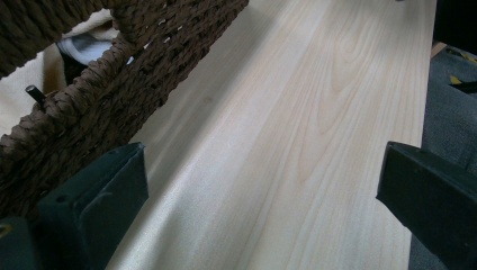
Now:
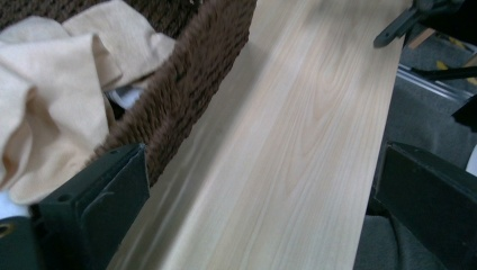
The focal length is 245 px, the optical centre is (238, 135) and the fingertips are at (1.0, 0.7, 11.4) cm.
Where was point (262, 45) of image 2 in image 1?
[266, 10]
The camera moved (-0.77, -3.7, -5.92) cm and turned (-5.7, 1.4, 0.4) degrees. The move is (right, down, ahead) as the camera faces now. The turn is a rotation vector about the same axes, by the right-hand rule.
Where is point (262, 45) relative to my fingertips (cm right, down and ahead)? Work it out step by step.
Match in image 1: (266, 10)
Lens distortion: small
With the camera's turn undone = (266, 10) rotated by (5.7, -1.4, -0.4) degrees = (260, -22)
Shift in y = -22 − 45 = -67 px
Pixels from centre = -22 − 135 = -157 px
Depth = (focal length × move down − pixels from centre × move ahead) / shift = (245 × (-3.7) − (-157) × (-5.92)) / (-67) = (-906.5 − 929.44) / (-67) = -1835.94 / (-67) = 27.4 cm
Right of the camera = (x − centre x) × depth / focal length = (262 − 238) × 27.4 / 245 = 2.7 cm
Down from the camera = (y − centre y) × depth / focal length = (45 − 135) × 27.4 / 245 = -10.1 cm
Offset = (right, down, depth) − fingertips = (2.7, -10.1, 27.4) − (1.0, 0.7, 11.4) = (1.7, -10.8, 16.0) cm
Is that point where the fingertips would close? no
